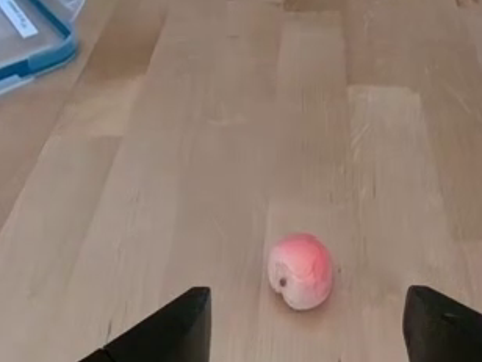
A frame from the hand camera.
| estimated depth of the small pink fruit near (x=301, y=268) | 21.8 centimeters |
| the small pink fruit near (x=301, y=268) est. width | 2.8 centimeters |
